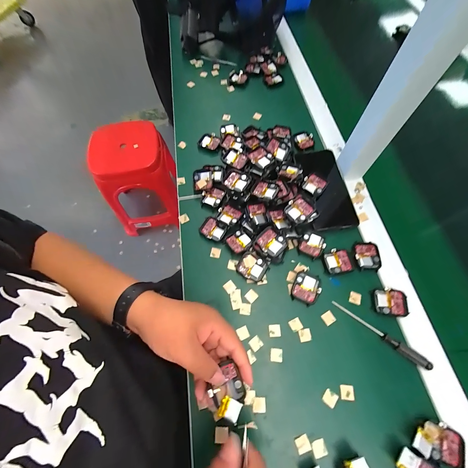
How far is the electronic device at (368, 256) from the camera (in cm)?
34.8
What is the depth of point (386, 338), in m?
0.296
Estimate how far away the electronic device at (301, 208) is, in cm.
35.5
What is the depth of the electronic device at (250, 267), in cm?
34.7
